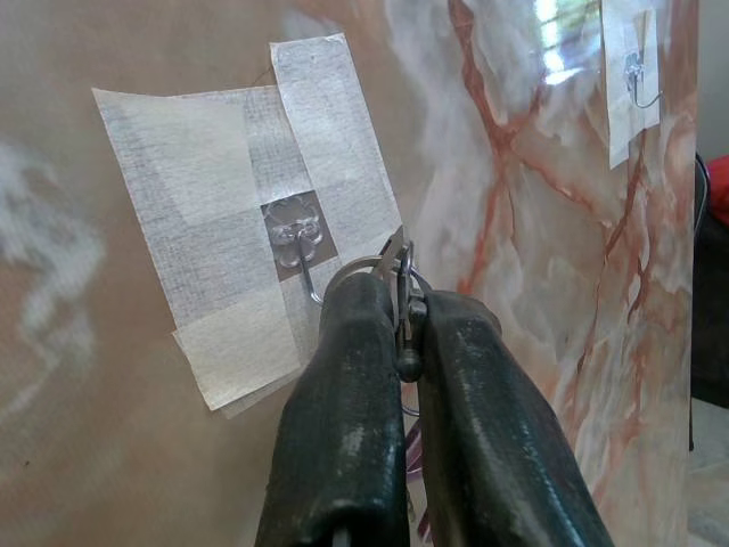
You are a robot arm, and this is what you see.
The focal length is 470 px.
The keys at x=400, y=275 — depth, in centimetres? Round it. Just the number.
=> 12
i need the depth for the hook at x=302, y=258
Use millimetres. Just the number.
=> 145
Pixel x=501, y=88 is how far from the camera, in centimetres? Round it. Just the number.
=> 21
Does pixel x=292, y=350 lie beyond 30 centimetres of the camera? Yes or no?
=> no
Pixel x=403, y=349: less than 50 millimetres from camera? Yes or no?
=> no
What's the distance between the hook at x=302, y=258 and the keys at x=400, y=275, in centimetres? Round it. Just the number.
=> 4
